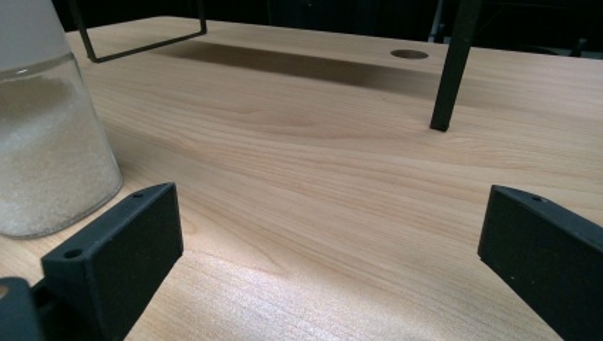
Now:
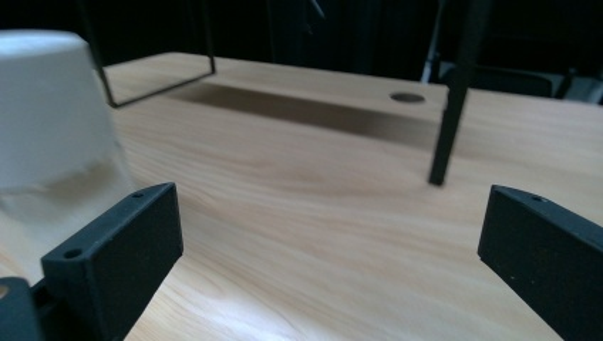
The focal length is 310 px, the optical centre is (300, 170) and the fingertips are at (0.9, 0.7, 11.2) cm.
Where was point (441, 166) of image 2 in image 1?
[444, 114]
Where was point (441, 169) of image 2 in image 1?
[444, 117]
